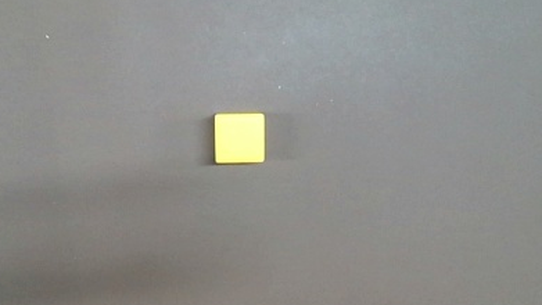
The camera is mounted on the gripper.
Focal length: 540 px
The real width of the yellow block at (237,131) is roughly 5.0cm.
